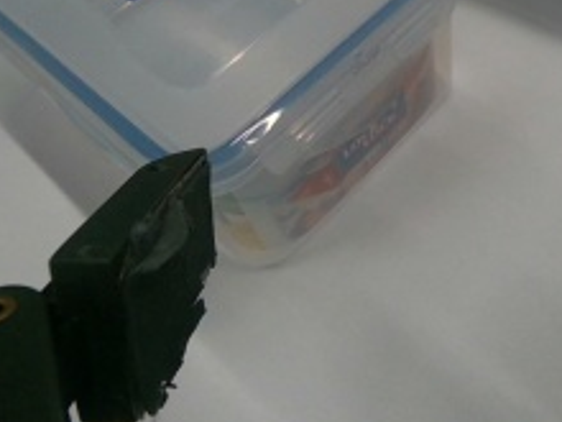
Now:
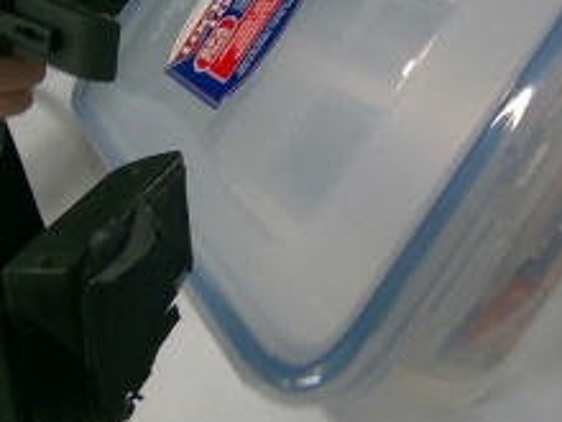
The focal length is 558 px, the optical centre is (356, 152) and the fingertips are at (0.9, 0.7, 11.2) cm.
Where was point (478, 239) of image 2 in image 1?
[331, 98]
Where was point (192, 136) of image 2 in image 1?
[102, 17]
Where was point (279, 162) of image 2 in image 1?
[180, 47]
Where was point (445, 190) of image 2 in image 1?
[317, 66]
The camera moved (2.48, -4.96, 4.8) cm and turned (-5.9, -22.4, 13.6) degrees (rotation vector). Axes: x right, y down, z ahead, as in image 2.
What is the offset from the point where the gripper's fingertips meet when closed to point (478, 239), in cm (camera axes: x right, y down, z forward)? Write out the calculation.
In image 1: (331, 98)
Lens distortion: small
Corrected for the turn = (331, 98) rotated by (5.9, 22.4, -13.6) degrees = (536, 15)
Parallax in y = 15 − 239 = -224 px
Pixels from centre = 15 − 152 = -137 px
Depth = (focal length × move down − pixels from centre × move ahead) / parallax = (558 × (-4.96) − (-137) × 4.8) / (-224) = (-2767.68 − (-657.6)) / (-224) = -2110.08 / (-224) = 9.4 cm
Right of the camera = (x − centre x) × depth / focal length = (478 − 356) × 9.4 / 558 = 2.1 cm
Down from the camera = (y − centre y) × depth / focal length = (239 − 152) × 9.4 / 558 = 1.5 cm
Offset = (right, down, depth) − fingertips = (2.1, 1.5, 9.4) − (0.9, 0.7, 11.2) = (1.2, 0.8, -1.8) cm
Between the fingers? yes
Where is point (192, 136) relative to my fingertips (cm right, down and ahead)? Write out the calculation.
In image 1: (102, 17)
Lens distortion: small
Corrected for the turn = (102, 17) rotated by (5.9, 22.4, -13.6) degrees = (303, 6)
Parallax in y = 6 − 136 = -130 px
Pixels from centre = 6 − 152 = -146 px
Depth = (focal length × move down − pixels from centre × move ahead) / parallax = (558 × (-4.96) − (-146) × 4.8) / (-130) = (-2767.68 − (-700.8)) / (-130) = -2066.88 / (-130) = 15.9 cm
Right of the camera = (x − centre x) × depth / focal length = (192 − 356) × 15.9 / 558 = -4.7 cm
Down from the camera = (y − centre y) × depth / focal length = (136 − 152) × 15.9 / 558 = -0.5 cm
Offset = (right, down, depth) − fingertips = (-4.7, -0.5, 15.9) − (0.9, 0.7, 11.2) = (-5.6, -1.2, 4.7) cm
Between the fingers? no
